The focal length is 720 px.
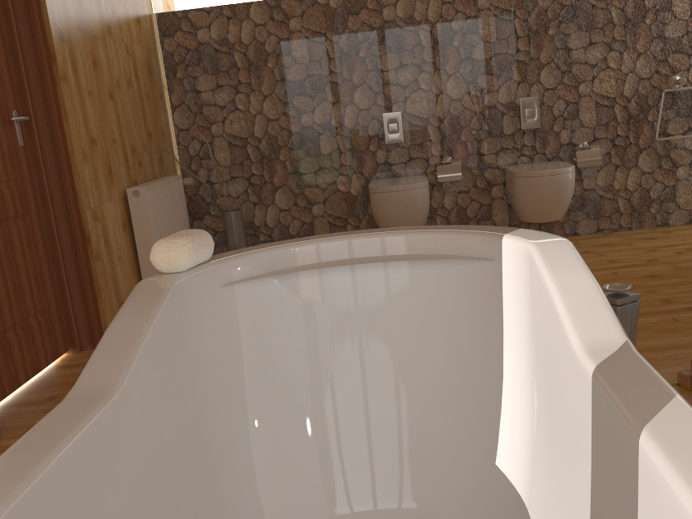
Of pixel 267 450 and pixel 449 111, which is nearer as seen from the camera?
pixel 267 450

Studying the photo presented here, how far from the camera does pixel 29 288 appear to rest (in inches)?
125

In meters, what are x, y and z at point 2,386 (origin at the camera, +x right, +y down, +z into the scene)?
(-1.35, 0.50, 2.88)

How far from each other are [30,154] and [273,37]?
1913 millimetres

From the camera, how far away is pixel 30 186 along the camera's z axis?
3247 mm

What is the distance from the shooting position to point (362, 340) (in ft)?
5.62

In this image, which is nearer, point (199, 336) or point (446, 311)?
point (199, 336)

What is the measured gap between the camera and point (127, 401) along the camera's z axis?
1162mm

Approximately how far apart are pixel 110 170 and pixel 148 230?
37cm

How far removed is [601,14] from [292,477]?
388cm

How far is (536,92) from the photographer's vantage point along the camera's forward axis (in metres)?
4.60

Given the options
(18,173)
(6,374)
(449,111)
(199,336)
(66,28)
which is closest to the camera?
(199,336)

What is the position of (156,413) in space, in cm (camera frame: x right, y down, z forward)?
(-33, 27, 127)

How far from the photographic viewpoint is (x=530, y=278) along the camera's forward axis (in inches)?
54.5

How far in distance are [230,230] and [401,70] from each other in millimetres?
1484

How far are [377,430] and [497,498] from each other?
0.32m

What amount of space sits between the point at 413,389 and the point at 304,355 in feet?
0.88

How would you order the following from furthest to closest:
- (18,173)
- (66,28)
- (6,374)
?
(66,28) > (18,173) > (6,374)

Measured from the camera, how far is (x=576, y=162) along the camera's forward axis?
4667 millimetres

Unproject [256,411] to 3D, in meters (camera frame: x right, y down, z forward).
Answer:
(-0.20, 0.34, 1.62)

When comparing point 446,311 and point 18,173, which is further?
point 18,173

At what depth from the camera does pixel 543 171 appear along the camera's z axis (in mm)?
4197

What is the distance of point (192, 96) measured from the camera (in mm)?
4751
